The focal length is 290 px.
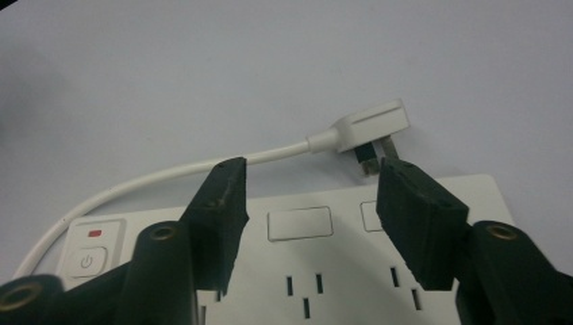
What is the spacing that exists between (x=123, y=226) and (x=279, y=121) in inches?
4.29

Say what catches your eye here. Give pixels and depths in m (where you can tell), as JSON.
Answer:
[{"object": "cord", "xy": [169, 176]}, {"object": "strip", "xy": [304, 251], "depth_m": 0.130}, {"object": "flat white plug", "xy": [368, 129], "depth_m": 0.146}]

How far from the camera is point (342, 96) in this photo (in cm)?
19.8

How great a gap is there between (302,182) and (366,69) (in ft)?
0.316

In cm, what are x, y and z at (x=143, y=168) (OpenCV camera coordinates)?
(-9.3, 0.4, 19.2)

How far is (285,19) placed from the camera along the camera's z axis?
0.244 m

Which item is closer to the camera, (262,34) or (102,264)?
(102,264)

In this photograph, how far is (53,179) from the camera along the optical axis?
19.8cm

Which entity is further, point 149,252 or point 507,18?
point 507,18

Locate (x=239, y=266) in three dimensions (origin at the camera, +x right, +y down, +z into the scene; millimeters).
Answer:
(-21, 46, 130)

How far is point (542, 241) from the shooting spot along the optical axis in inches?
5.56

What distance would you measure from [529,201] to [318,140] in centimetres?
11.3

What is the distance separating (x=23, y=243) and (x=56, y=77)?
14.4 centimetres

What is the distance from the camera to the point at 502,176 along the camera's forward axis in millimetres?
158

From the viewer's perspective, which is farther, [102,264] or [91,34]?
[91,34]

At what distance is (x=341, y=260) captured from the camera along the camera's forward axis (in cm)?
12.6

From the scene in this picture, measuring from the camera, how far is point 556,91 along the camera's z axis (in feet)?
0.585

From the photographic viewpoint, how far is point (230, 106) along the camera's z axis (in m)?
0.208
